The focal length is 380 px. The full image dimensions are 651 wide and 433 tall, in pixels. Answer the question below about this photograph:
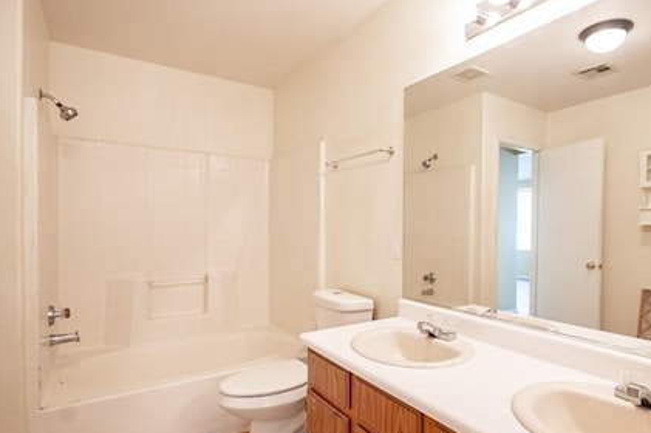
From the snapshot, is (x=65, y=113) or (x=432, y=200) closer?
(x=432, y=200)

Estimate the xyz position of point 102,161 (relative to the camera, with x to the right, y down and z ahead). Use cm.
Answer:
(-152, -38, 302)

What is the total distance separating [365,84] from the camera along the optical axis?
221cm

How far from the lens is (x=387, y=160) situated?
202 centimetres

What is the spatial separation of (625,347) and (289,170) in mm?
2571

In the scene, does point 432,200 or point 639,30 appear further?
point 432,200

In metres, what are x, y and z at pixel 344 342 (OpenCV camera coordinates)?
(0.09, 0.50, 1.49)

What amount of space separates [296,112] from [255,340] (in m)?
1.88

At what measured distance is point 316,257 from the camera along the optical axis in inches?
106

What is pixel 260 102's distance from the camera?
349cm

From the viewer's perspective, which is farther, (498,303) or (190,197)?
(190,197)

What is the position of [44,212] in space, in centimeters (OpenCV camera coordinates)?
(-145, -1, 231)

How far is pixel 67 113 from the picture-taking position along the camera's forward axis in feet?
8.16

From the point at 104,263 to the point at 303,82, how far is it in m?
1.94

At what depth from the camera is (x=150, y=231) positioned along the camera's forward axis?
314cm

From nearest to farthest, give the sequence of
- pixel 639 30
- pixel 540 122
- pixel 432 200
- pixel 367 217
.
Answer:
pixel 639 30 < pixel 540 122 < pixel 432 200 < pixel 367 217

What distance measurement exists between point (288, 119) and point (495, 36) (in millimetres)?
2040

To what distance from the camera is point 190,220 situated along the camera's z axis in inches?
128

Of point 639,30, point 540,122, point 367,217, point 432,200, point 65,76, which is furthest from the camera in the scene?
point 65,76

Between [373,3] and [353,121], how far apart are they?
631 millimetres

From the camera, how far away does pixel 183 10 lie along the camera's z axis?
237 centimetres

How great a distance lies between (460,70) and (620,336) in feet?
3.83

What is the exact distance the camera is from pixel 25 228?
1.94m
